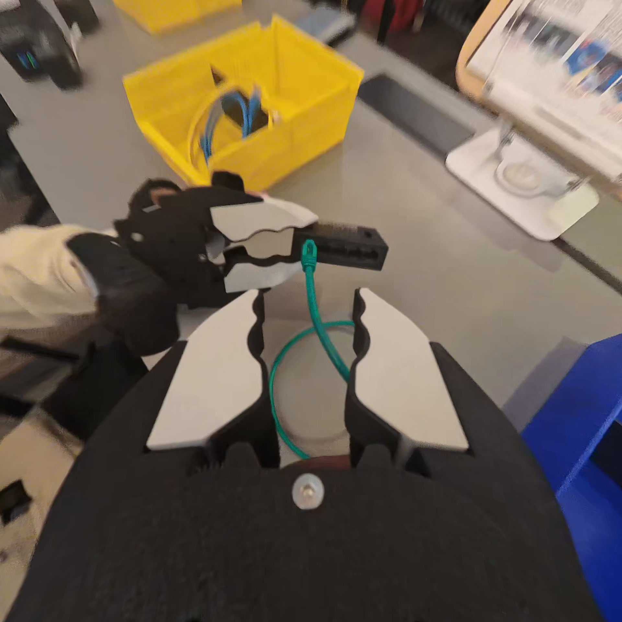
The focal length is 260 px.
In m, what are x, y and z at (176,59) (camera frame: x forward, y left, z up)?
(0.391, 0.202, 0.377)

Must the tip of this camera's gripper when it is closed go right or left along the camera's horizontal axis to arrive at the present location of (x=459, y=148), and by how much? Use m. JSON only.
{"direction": "right", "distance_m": 0.276}

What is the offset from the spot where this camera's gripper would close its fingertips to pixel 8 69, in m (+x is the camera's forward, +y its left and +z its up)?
(0.409, 0.639, 0.501)

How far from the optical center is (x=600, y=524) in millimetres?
276

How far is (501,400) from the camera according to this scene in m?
0.322

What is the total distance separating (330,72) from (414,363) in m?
0.532

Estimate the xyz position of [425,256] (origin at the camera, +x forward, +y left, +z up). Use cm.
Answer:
(39.7, -17.4, 8.4)

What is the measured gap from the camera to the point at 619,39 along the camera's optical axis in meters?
0.271

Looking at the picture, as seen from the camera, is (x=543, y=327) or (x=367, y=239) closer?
(x=367, y=239)

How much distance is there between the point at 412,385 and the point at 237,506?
2.09 inches

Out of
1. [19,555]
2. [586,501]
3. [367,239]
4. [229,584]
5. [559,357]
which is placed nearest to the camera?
[229,584]

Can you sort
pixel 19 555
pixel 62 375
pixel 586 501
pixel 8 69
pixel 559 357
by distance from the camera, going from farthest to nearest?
pixel 62 375, pixel 8 69, pixel 559 357, pixel 586 501, pixel 19 555

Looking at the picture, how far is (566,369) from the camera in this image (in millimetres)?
339

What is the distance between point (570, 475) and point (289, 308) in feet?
1.014

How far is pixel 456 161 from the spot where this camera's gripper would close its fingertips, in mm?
493

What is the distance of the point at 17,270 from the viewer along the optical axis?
234mm

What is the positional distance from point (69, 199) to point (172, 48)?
468 mm

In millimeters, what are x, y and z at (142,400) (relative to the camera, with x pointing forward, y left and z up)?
(70, 45, -24)

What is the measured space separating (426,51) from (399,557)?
2.732 m

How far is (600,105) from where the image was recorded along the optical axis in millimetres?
291

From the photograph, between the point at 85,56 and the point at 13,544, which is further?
the point at 85,56

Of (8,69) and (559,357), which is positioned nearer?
(559,357)

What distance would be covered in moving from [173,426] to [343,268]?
1.126 feet

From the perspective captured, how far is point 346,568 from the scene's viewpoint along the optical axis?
0.041 meters

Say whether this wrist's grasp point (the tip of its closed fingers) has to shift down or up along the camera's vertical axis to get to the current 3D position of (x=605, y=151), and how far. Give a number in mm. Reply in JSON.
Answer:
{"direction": "up", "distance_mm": 171}

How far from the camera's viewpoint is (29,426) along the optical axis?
310mm

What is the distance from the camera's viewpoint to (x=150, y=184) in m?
0.203
